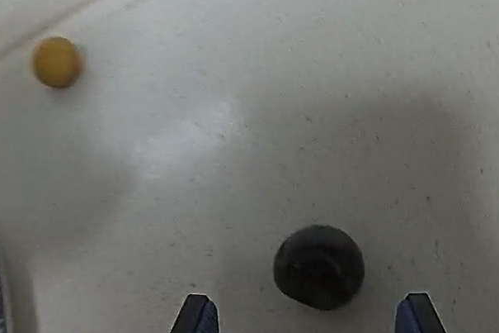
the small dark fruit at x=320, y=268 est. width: 2.8 centimetres
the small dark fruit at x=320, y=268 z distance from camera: 15.1 centimetres
